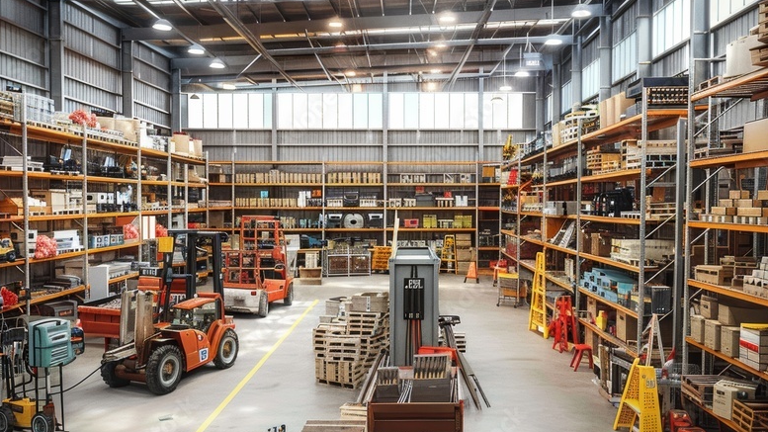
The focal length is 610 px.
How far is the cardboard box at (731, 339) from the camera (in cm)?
706.6
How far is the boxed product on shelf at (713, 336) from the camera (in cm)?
744.5
